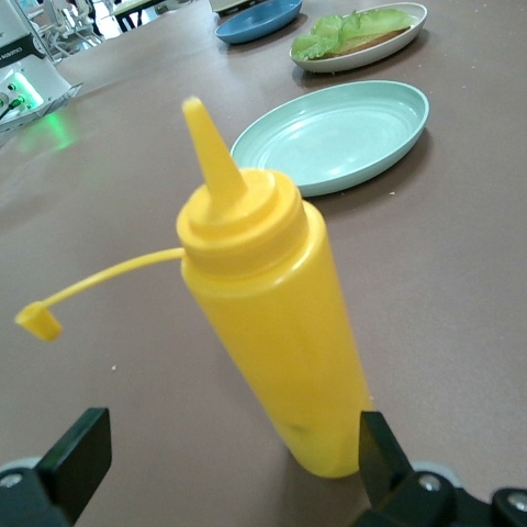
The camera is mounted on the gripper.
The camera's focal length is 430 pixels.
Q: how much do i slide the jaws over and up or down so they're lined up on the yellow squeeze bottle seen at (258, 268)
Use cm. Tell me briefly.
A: 0.8 cm right and 6.4 cm up, then it's aligned.
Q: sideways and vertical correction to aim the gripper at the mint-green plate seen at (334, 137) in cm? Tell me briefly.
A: Adjust 8.3 cm right and 15.8 cm up.
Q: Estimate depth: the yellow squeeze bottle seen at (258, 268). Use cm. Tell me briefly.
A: I'd estimate 11.4 cm.
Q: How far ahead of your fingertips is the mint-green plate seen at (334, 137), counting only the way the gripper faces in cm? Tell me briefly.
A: 29.4 cm in the pointing direction.
